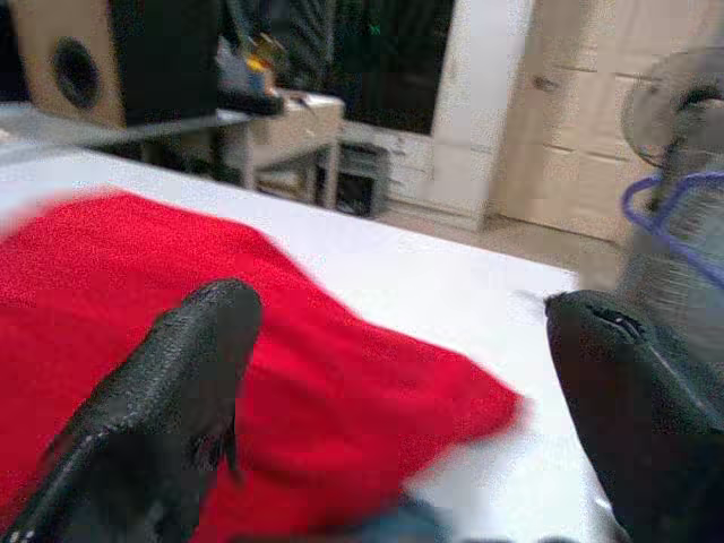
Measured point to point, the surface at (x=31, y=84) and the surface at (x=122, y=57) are 21.6 centimetres apart.
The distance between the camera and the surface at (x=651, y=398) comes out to 6.8 centimetres.
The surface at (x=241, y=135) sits 106.8 centimetres from the camera.
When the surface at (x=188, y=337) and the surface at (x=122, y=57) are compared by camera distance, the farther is the surface at (x=122, y=57).
